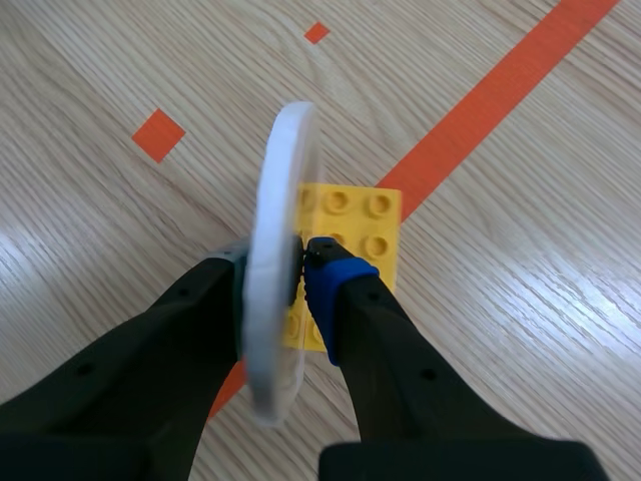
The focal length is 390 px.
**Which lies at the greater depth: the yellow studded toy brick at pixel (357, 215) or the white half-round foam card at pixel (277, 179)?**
yellow studded toy brick

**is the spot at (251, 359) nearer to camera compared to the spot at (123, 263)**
yes

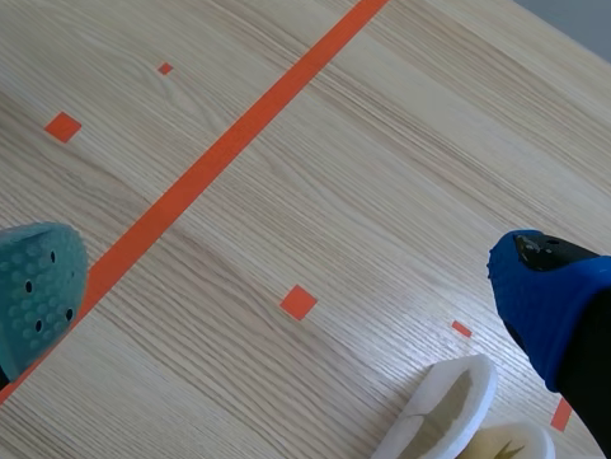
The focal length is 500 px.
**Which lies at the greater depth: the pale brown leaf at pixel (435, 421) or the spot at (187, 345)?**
spot at (187, 345)

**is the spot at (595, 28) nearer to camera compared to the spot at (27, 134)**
no

